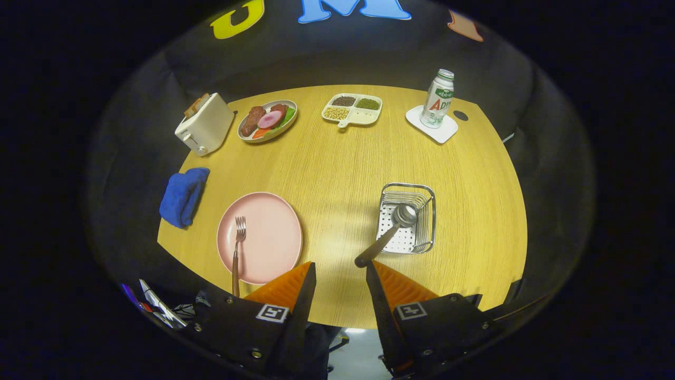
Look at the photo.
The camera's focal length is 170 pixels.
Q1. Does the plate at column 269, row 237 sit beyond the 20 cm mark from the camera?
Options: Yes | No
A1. Yes

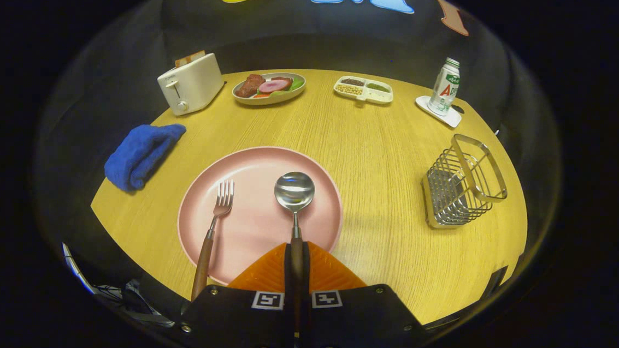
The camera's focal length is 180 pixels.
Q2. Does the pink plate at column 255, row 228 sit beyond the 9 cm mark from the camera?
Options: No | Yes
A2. Yes

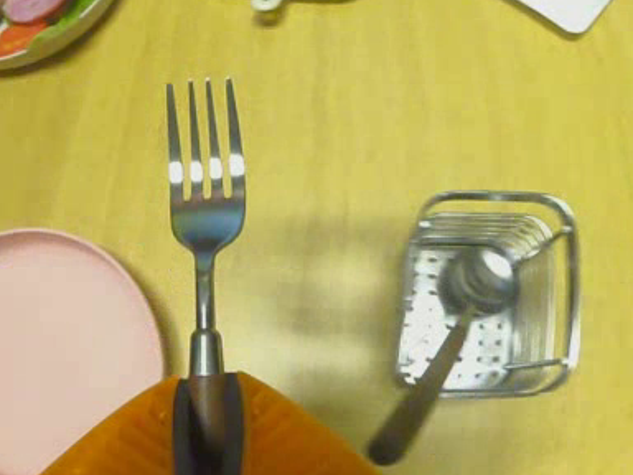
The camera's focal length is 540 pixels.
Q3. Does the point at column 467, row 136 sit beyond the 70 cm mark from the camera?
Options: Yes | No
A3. No

